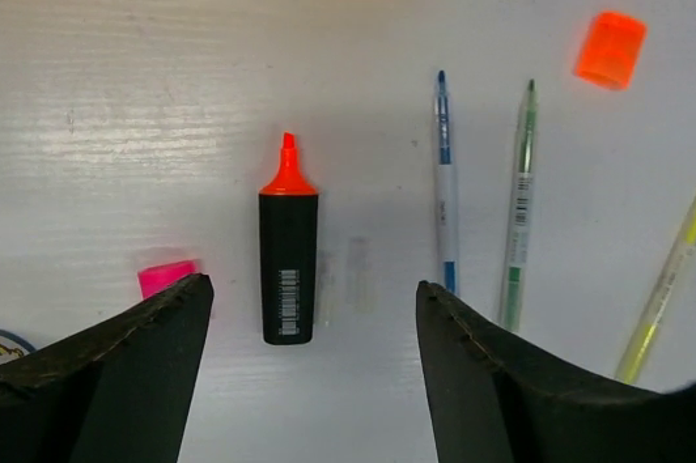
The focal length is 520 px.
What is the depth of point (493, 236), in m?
0.27
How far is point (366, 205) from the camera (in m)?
0.25
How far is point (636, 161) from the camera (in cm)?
27.0
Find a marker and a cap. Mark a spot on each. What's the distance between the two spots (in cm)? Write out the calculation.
Marker: pixel (288, 200), depth ≈ 23.2 cm
Cap: pixel (606, 64), depth ≈ 25.4 cm
Difference across the image ≈ 17.1 cm
Depth difference = 25.4 − 23.2 = 2.2 cm
Straight-line distance = √(difference across the image² + depth difference²) = √(17.1² + 2.2²) = 17.2 cm
